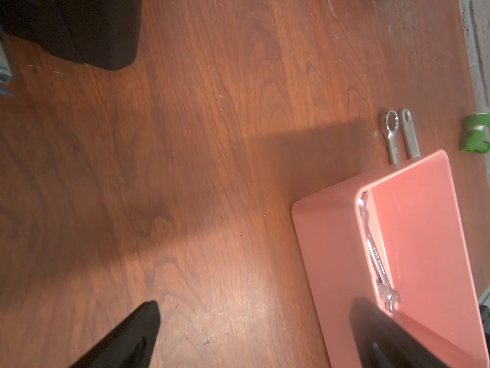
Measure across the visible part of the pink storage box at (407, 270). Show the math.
Real size ≈ 17.1 cm
Opposite edges: (311, 290), (468, 258)
Size in the image = √((468 − 311)² + (290 − 258)²) = 160 px
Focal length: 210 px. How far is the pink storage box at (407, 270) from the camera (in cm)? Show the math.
Depth = focal length × real size ÷ size in the image = 210 × 17.1 ÷ 160 = 22.4 cm
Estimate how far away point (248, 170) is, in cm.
19.3
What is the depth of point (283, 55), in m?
0.22
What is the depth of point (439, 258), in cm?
23.5
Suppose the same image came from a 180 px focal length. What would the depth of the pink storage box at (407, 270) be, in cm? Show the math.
Depth = focal length × real size ÷ size in the image = 180 × 17.1 ÷ 160 = 19.2 cm
